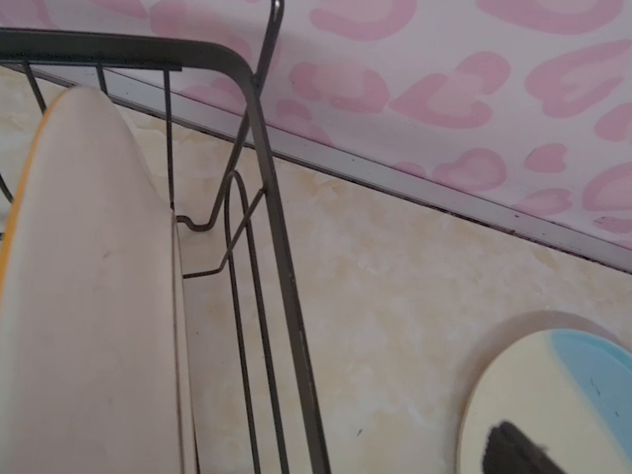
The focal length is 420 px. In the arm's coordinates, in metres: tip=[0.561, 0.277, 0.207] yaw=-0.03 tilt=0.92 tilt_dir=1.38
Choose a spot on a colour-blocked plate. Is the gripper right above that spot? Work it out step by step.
Colour-blocked plate: at (84, 452)
Going straight down, the gripper lands at: (226, 431)
Error right in the image ≈ -0.041 m
Error up in the image ≈ 0.002 m
Image right, in the arm's axes = (cos(yaw), sin(yaw)) = (cos(-0.03), sin(-0.03)) = (1.000, -0.030)
Image up, in the arm's axes = (-sin(yaw), cos(yaw)) = (0.030, 1.000)
Move = error right × image right + error up × image up = -0.041 × (1.000, -0.030) + 0.002 × (0.030, 1.000) = (-0.041, 0.003) m
Target = tip + move = (0.561, 0.277) + (-0.041, 0.003) = (0.520, 0.280) m
Length of the move = √((-0.041)² + 0.003²) = 0.041 m
Lined up (within 0.02 m)? 0.041 ≥ 0.02, so no
